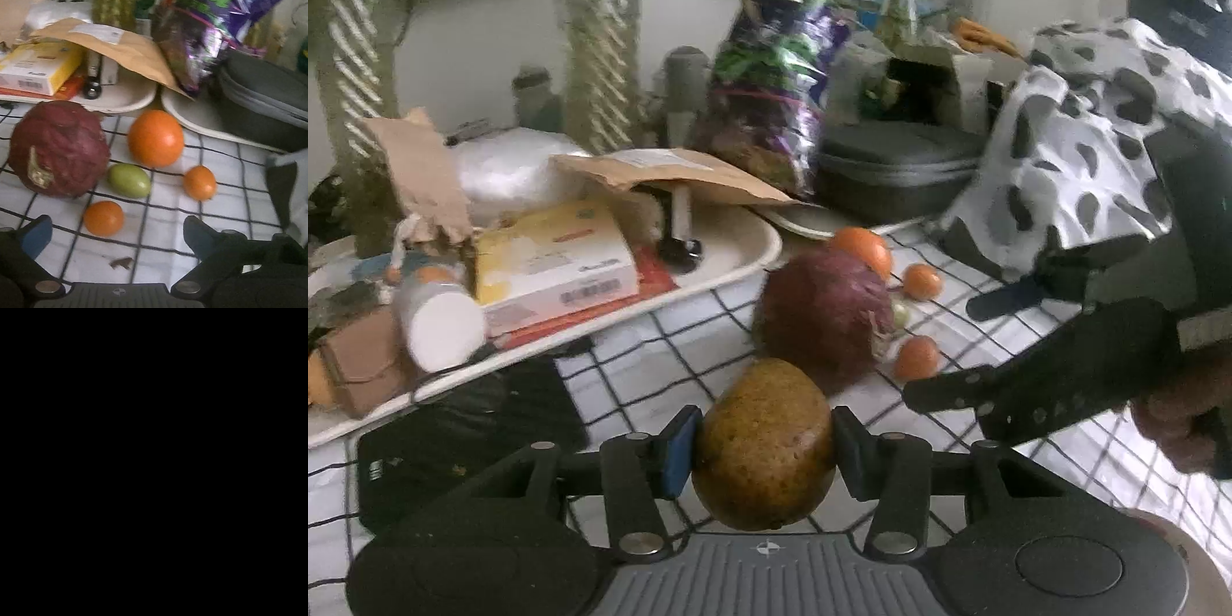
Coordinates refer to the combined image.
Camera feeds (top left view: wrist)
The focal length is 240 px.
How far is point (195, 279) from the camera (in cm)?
6.0
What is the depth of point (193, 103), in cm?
27.6
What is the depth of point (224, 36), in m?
0.242
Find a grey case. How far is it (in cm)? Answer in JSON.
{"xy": [282, 107], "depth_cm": 18.9}
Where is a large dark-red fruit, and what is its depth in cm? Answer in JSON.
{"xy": [58, 148], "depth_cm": 15.0}
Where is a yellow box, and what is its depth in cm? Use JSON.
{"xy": [35, 69], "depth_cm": 28.5}
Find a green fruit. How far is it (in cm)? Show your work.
Position in the image: (128, 179)
Edges: (125, 197), (132, 164)
Size in pixels = sqrt((132 - 125)^2 + (197 - 164)^2) = 34 px
Actual size ≈ 2.7 cm
Depth = focal length * actual size / size in pixels = 240 * 2.7 / 34 = 19.1 cm
